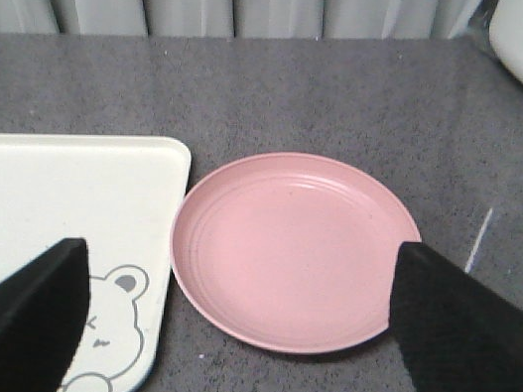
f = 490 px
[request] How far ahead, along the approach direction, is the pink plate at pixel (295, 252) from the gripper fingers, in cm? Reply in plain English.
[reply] Moving straight along its axis, the tool tip reaches the level of the pink plate at pixel (295, 252) after 24.9 cm.
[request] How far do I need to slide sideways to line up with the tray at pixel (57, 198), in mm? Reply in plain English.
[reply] To be in line with the tray at pixel (57, 198), the fingertips should slide 169 mm to the left.
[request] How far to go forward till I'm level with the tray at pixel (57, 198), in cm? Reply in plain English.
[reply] Depth-wise, along the approach, the tray at pixel (57, 198) lies in front of the fingers by 31.2 cm.
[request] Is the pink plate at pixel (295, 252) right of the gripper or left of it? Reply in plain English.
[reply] To bring the tool in line with the pink plate at pixel (295, 252), nudge it right.
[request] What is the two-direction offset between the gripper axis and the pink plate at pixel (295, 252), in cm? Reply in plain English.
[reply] The in-plane displacement from the gripper axis to the pink plate at pixel (295, 252) amounts to 4.5 cm to the right and 15.2 cm down.
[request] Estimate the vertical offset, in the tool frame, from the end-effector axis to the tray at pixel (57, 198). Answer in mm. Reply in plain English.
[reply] The TCP, moving up or down in the gripper frame to center on the tray at pixel (57, 198), needs to go 132 mm down.
